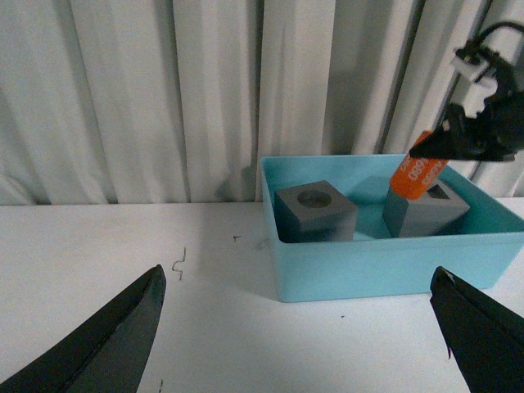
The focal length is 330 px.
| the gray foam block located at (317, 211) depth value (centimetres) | 44 |
